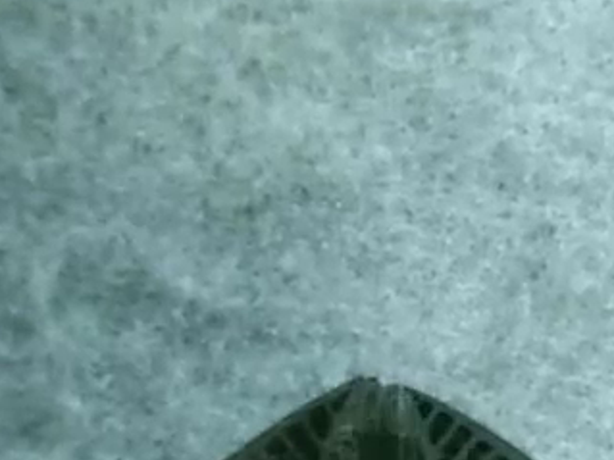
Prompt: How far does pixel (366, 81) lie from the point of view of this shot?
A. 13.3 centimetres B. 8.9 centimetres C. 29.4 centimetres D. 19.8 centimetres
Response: A

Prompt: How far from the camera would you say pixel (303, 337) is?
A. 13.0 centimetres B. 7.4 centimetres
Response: A

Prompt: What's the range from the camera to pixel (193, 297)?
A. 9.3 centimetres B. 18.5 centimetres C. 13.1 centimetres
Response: C

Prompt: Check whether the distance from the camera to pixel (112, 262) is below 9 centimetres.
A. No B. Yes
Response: A

